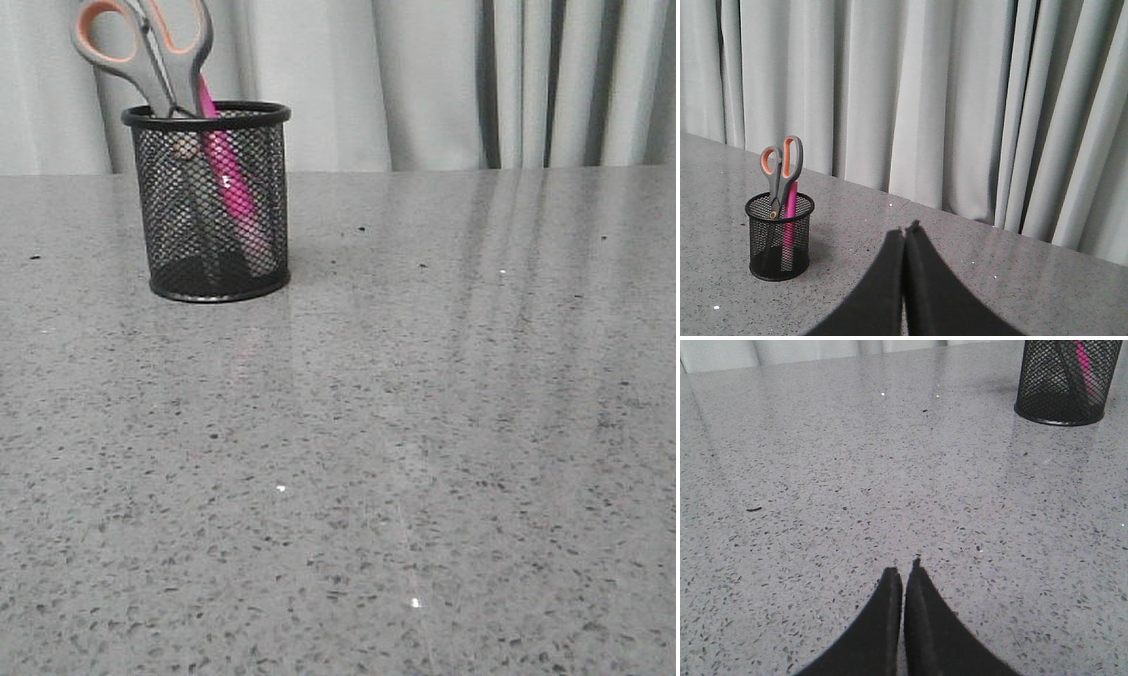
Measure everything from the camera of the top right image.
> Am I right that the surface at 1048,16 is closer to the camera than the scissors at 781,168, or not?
No.
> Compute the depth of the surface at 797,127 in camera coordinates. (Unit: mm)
846 millimeters.
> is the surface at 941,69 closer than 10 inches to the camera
No.
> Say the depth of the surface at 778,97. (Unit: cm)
84.3 centimeters.
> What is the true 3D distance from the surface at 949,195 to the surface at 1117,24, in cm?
44.0 centimeters.
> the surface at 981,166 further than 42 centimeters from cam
Yes.
